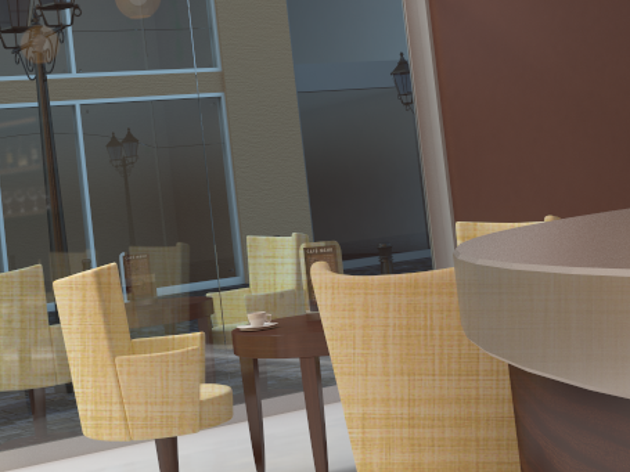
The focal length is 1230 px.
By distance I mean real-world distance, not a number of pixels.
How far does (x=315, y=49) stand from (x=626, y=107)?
190 cm

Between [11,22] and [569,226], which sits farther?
[11,22]

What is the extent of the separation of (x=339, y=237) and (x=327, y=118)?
0.72 m

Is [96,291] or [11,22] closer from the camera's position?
[96,291]

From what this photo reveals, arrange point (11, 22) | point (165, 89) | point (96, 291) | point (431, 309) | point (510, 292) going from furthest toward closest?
point (165, 89) > point (11, 22) > point (96, 291) > point (431, 309) > point (510, 292)

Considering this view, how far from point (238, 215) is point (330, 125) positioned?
850mm

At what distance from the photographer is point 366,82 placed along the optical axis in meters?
7.58

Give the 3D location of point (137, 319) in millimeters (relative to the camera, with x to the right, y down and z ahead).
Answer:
(-966, 452, 6685)

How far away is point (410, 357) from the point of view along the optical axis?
303 centimetres

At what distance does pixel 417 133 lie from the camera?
7.78 m

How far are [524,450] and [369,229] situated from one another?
610 centimetres

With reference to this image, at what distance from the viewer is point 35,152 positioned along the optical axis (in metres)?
6.40

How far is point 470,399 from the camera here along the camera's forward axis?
118 inches

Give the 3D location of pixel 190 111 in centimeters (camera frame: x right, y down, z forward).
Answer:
(-71, -71, 691)

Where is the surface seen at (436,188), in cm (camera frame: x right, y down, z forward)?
(77, -30, 783)

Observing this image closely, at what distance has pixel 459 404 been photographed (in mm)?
3005

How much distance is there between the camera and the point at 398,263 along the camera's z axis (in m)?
7.65

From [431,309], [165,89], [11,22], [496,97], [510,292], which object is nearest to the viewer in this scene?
[510,292]

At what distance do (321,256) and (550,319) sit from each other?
422cm

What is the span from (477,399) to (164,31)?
14.2ft

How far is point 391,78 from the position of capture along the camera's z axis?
7684mm

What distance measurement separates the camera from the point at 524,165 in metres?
7.22
